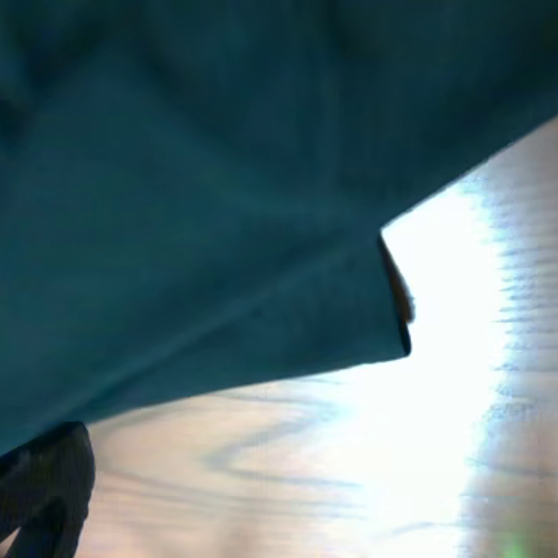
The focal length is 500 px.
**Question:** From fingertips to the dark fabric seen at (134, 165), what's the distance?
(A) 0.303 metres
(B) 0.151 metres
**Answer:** (B) 0.151 metres

